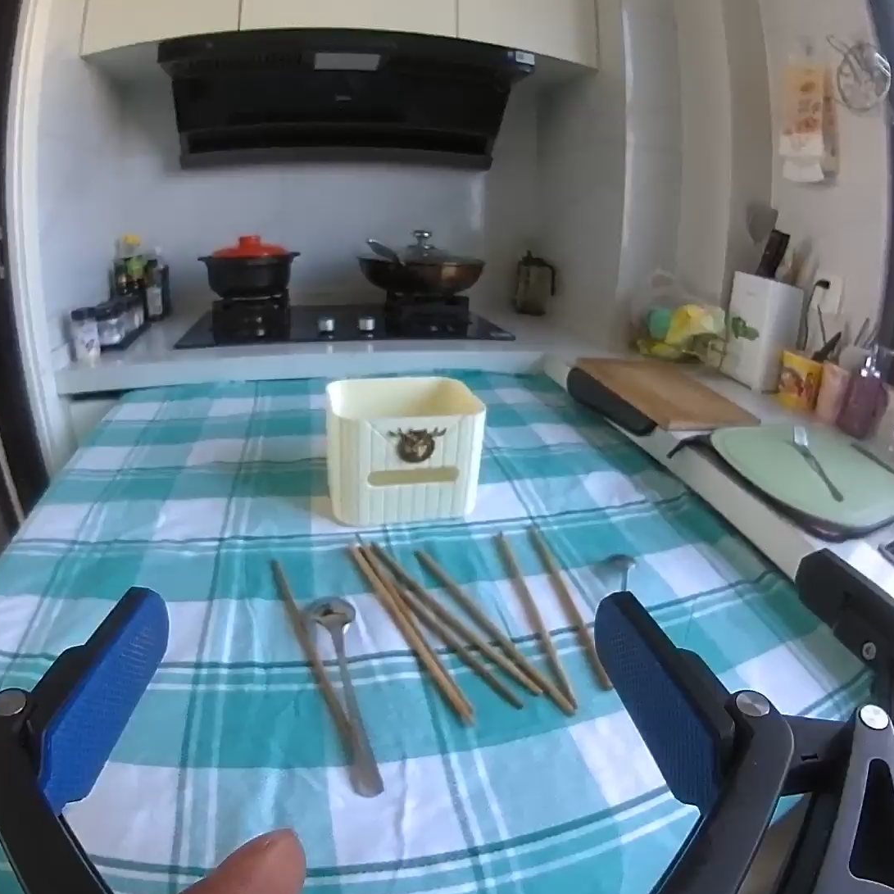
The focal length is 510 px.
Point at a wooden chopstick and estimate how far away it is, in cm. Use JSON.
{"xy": [505, 549], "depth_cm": 50.5}
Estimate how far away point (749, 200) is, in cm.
83.7
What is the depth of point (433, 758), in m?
0.290
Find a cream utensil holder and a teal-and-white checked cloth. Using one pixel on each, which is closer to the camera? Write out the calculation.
Cream utensil holder: pixel (405, 442), depth ≈ 50.6 cm
Teal-and-white checked cloth: pixel (514, 837), depth ≈ 23.0 cm
Compare the depths: 23.0 < 50.6
Answer: teal-and-white checked cloth
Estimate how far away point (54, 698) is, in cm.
6.6
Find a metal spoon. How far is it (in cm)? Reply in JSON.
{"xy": [332, 615], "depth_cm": 41.4}
